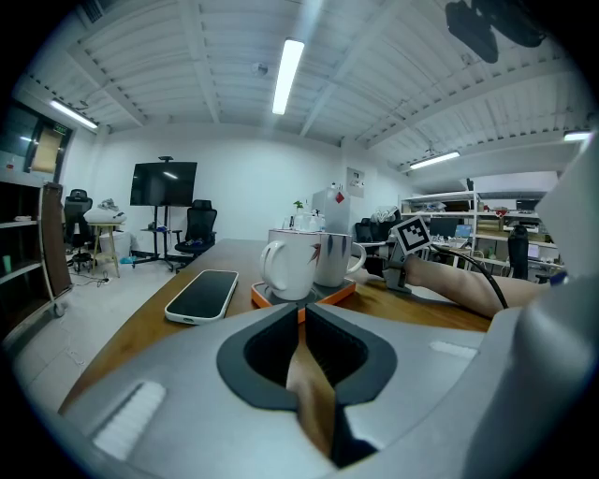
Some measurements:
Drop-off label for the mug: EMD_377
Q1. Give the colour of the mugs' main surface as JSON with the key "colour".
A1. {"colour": "white"}

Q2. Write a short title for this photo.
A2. Robot gripper at an office table

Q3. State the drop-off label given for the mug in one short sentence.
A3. The drop-off label for the mug is EMD_377.

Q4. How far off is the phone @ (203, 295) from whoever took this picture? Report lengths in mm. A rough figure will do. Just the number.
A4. 170

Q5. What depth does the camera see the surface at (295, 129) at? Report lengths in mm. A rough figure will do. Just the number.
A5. 2577

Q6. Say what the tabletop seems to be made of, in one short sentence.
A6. The tabletop seems to be made of wood.

